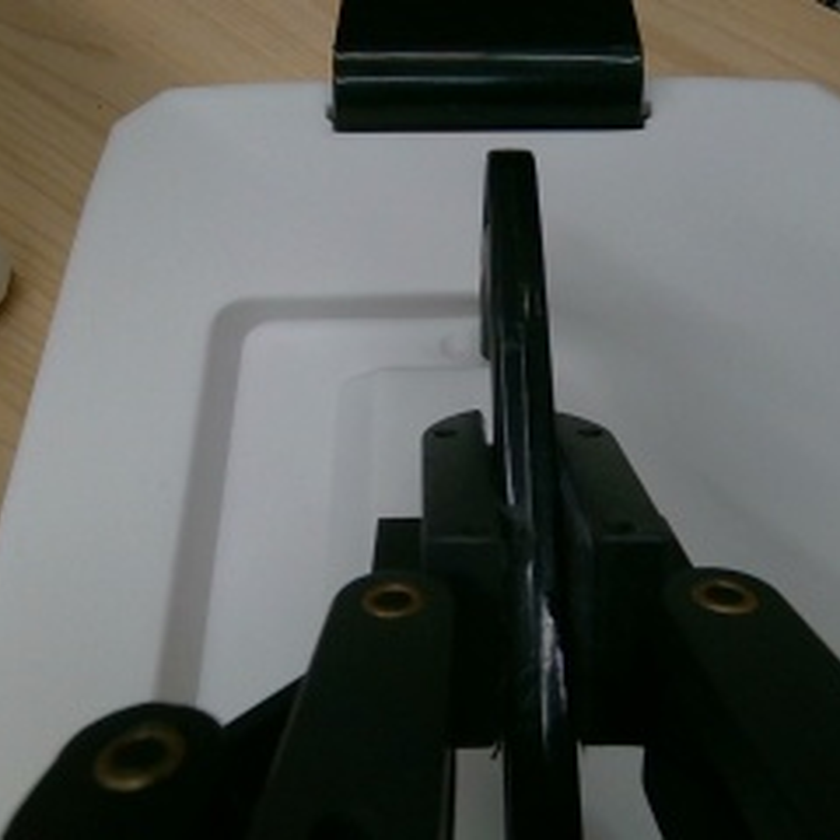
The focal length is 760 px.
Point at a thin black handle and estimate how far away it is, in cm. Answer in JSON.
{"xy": [512, 278], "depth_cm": 9.6}
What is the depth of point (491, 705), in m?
0.077
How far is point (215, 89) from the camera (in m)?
0.208
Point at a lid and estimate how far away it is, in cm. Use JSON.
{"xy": [789, 351], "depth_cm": 17.4}
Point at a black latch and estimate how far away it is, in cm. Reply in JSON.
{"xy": [488, 68], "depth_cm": 18.4}
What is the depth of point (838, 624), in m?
0.148
